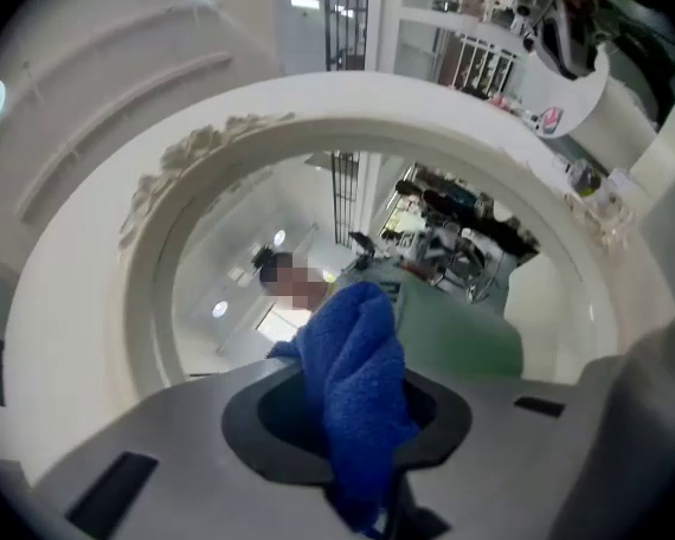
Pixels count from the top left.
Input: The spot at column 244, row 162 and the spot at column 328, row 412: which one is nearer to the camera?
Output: The spot at column 328, row 412.
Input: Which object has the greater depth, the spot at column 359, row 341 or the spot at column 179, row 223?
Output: The spot at column 179, row 223.
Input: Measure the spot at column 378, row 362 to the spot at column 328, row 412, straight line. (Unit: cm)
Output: 3.1 cm.
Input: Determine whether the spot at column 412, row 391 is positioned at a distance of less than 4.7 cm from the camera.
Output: No.
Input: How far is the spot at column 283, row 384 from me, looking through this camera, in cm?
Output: 7.2 cm.
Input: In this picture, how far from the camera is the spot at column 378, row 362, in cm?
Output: 7.3 cm.
